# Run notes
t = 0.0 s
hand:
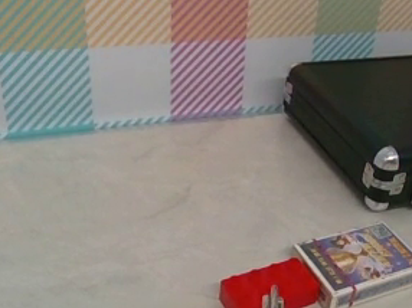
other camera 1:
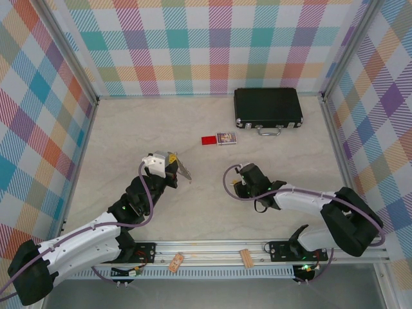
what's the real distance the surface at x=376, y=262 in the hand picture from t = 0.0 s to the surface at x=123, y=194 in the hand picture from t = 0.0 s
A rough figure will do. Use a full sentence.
In the real scene, the surface at x=376, y=262 in the hand picture from t = 0.0 s and the surface at x=123, y=194 in the hand picture from t = 0.0 s are separated by 228 millimeters, point to point.

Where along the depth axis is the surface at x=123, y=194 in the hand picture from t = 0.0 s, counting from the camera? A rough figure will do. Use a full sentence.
The range from the camera to the surface at x=123, y=194 in the hand picture from t = 0.0 s is 514 millimeters.

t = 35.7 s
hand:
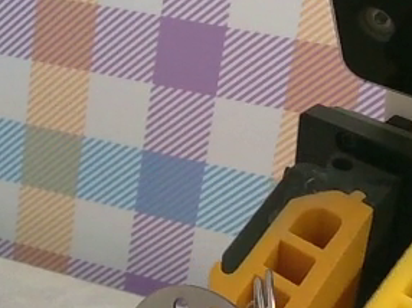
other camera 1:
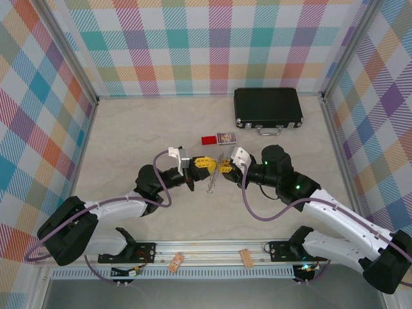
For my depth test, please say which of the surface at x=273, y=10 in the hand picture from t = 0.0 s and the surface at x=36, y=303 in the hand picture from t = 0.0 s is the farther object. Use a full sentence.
Measured from the camera, the farther of the surface at x=273, y=10 in the hand picture from t = 0.0 s and the surface at x=36, y=303 in the hand picture from t = 0.0 s is the surface at x=273, y=10 in the hand picture from t = 0.0 s.

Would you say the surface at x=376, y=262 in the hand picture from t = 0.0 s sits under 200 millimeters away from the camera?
no

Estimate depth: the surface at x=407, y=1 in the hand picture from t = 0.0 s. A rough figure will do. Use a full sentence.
The surface at x=407, y=1 in the hand picture from t = 0.0 s has a depth from the camera of 686 millimeters.

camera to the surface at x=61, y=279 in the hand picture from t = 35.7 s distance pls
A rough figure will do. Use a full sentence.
From the lens, the surface at x=61, y=279 in the hand picture from t = 35.7 s is about 718 millimeters away.

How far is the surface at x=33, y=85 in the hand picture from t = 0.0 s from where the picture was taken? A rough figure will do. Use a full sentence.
Judging by eye, the surface at x=33, y=85 in the hand picture from t = 0.0 s is 601 millimeters from the camera.

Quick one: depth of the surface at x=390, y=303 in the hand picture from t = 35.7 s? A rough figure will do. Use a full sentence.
The image puts the surface at x=390, y=303 in the hand picture from t = 35.7 s at a depth of 115 millimeters.

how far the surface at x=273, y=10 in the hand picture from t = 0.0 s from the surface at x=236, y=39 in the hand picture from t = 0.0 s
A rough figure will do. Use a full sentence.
The vector from the surface at x=273, y=10 in the hand picture from t = 0.0 s to the surface at x=236, y=39 in the hand picture from t = 0.0 s has a length of 52 millimeters.

